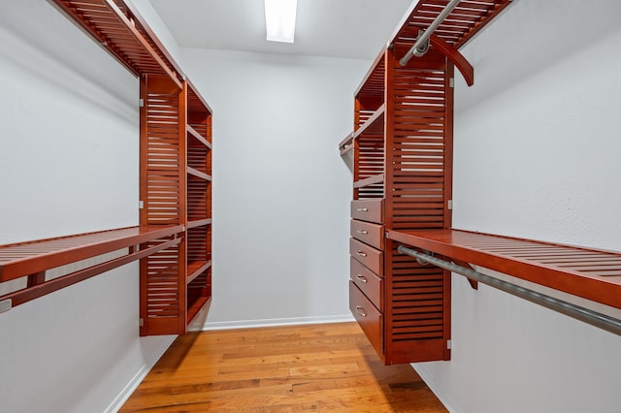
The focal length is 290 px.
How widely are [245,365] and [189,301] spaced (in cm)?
74

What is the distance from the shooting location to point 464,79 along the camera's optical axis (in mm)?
1409

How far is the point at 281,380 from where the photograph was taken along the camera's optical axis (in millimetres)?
1840

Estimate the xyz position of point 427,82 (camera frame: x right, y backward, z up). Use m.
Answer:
(0.59, -1.48, 0.63)

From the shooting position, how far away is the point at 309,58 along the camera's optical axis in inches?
107

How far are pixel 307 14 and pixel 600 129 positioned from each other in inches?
77.7

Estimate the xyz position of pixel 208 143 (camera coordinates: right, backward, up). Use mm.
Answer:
(-849, -2416, 519)

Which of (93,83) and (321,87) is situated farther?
(321,87)

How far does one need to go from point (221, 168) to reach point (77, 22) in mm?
1465

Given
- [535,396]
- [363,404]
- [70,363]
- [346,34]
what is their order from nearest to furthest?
[535,396] < [70,363] < [363,404] < [346,34]

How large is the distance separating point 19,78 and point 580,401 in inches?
80.1

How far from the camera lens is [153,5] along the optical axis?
2047mm

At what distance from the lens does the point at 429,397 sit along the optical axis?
1688 millimetres

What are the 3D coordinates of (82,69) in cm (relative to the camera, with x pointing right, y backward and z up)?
(-101, -129, 61)

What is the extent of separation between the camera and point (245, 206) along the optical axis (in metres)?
2.66

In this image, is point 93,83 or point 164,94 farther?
point 164,94

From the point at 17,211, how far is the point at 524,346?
183 centimetres

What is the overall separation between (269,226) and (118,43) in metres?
1.69

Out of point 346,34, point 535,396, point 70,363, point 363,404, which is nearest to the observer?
point 535,396

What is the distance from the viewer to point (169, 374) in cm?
190

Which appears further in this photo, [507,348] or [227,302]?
[227,302]

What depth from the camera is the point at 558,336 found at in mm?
929

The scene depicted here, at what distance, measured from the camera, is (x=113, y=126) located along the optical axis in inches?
59.7
